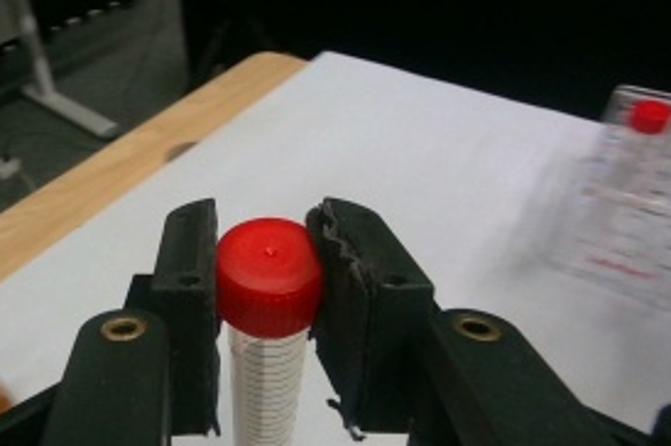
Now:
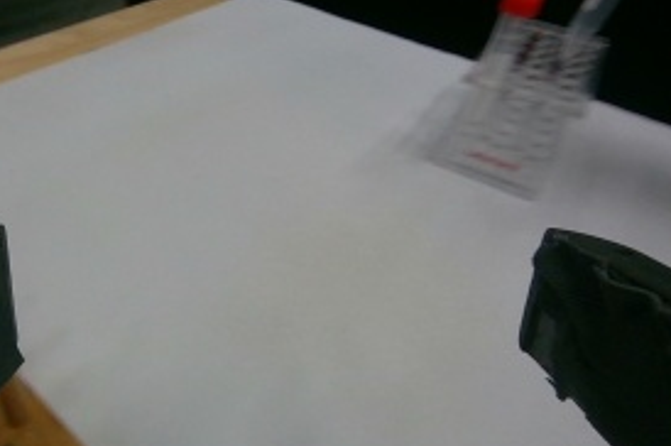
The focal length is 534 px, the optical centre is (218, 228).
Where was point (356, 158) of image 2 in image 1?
[465, 269]
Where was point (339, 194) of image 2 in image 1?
hidden
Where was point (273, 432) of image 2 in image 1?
out of view
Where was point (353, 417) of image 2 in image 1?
out of view
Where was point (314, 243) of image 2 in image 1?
hidden
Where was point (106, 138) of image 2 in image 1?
hidden
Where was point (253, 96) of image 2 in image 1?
[346, 198]
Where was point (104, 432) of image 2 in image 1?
out of view
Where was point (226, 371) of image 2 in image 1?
out of view
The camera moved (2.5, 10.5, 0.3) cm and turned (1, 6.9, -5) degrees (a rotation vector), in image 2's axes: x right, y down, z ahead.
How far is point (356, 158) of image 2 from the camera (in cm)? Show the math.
Match in image 1: (465, 269)
Lens distortion: small
Corrected for the turn = (465, 269) rotated by (-1, -6.9, 5) degrees = (387, 294)
Shift in y = 294 - 158 = 136 px
Pixels from centre = 294 - 228 = 66 px
Depth = (focal length · move down - pixels from centre · move ahead) / shift = (534 · 10.5 - 66 · 0.3) / 136 = (5607 - 19.8) / 136 = 5587.2 / 136 = 41.1 cm
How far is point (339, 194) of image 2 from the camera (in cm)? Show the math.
Match in image 1: hidden, so can't triangulate
Estimated depth ≈ 37.2 cm
